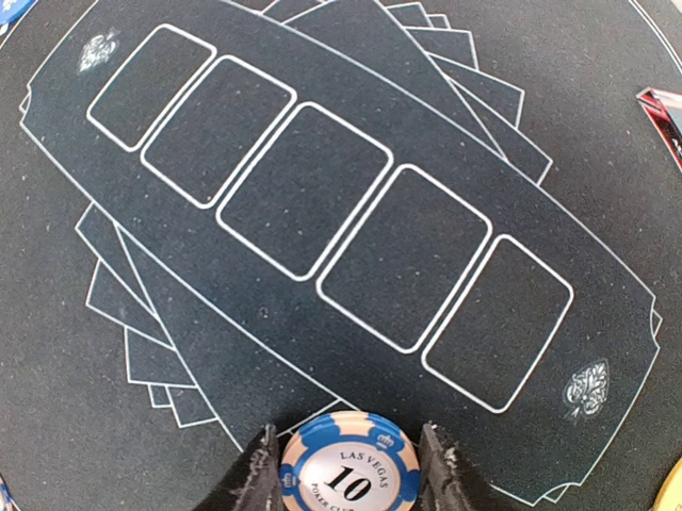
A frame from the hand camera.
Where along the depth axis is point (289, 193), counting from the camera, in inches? 4.0
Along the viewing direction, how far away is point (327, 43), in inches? 4.2
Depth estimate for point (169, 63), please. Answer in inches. 4.1
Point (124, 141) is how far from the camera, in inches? 4.0
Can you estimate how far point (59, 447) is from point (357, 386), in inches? 4.5
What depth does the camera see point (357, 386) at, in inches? 3.8
